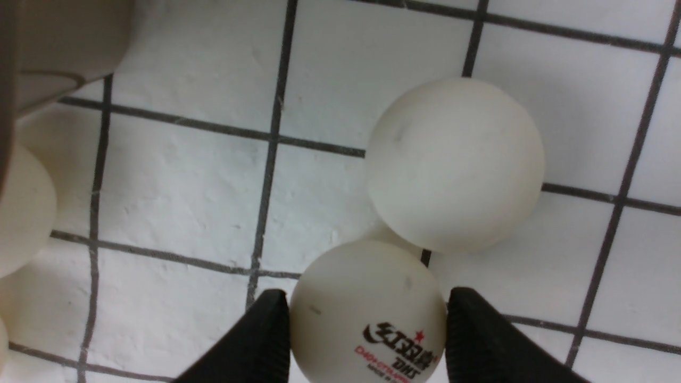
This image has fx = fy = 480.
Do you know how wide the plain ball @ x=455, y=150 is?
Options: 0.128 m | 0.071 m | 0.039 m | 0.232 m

0.039 m

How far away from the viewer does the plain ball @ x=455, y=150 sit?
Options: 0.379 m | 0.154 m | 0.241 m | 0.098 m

0.098 m

